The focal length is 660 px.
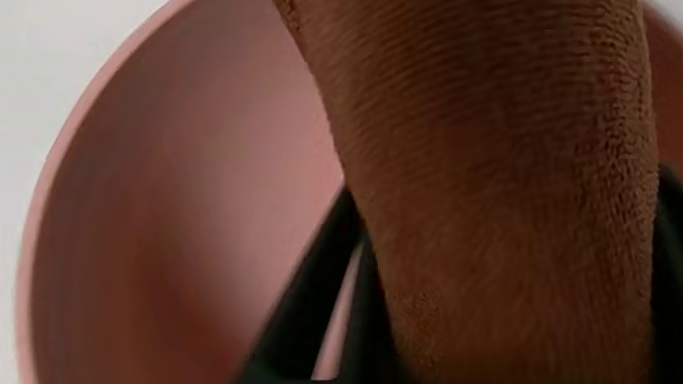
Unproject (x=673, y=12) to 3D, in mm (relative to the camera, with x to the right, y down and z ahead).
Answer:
(117, -63, 216)

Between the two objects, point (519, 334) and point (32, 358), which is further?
point (32, 358)

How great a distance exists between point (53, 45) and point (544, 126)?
7.52 inches

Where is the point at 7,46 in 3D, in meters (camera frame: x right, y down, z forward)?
(-0.104, -0.046, 0.228)

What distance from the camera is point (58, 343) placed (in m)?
0.130

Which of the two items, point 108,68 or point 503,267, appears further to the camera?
point 108,68

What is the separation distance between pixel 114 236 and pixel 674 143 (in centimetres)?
12.9

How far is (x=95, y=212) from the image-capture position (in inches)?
5.50

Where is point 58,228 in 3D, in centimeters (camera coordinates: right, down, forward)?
(-5.1, 0.7, 13.1)

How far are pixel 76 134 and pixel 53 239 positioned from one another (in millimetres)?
20

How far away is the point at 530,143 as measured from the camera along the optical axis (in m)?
0.080

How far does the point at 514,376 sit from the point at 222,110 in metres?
0.102

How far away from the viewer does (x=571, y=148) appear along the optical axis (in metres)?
0.080

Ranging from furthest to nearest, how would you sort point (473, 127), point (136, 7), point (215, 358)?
point (136, 7), point (215, 358), point (473, 127)

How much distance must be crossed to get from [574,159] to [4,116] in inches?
7.66

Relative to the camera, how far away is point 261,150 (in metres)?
0.175

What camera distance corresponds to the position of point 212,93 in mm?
157

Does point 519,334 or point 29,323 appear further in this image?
point 29,323

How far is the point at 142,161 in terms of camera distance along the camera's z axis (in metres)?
0.149

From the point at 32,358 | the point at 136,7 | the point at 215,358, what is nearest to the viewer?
the point at 32,358

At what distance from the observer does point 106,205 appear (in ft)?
0.467

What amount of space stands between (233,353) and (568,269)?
113 mm

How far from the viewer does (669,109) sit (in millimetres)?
148
